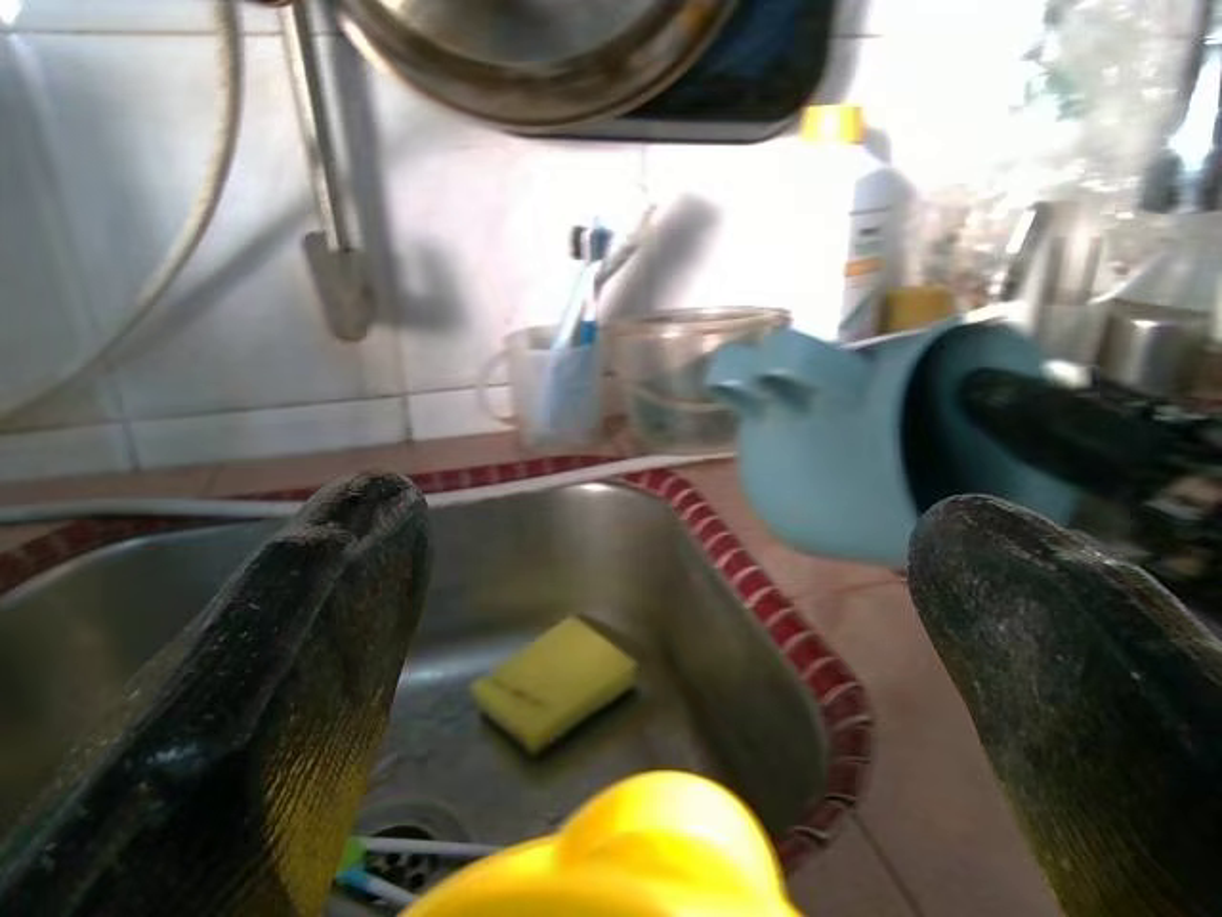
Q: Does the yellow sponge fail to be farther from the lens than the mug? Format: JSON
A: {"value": "no"}
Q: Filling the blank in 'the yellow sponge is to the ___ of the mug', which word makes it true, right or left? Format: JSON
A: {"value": "left"}
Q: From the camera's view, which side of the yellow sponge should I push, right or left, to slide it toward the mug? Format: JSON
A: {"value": "left"}
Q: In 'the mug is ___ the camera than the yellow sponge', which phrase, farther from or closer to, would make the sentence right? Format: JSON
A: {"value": "closer to"}
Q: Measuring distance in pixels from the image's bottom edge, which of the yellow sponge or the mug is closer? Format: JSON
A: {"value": "the yellow sponge"}
